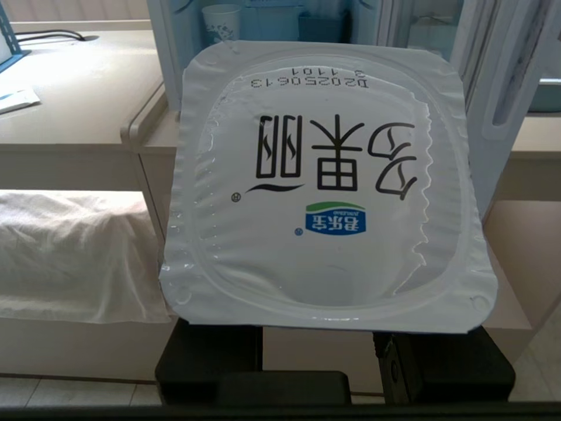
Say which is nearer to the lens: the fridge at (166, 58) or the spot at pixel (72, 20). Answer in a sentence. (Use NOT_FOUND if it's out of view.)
Between the spot at pixel (72, 20) and the fridge at (166, 58), the nearer to the camera turns out to be the fridge at (166, 58).
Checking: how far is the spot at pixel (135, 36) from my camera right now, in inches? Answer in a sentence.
The z-distance from the camera to the spot at pixel (135, 36) is 43.1 inches.
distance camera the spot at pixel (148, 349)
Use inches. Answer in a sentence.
The picture puts the spot at pixel (148, 349) at a depth of 42.0 inches.
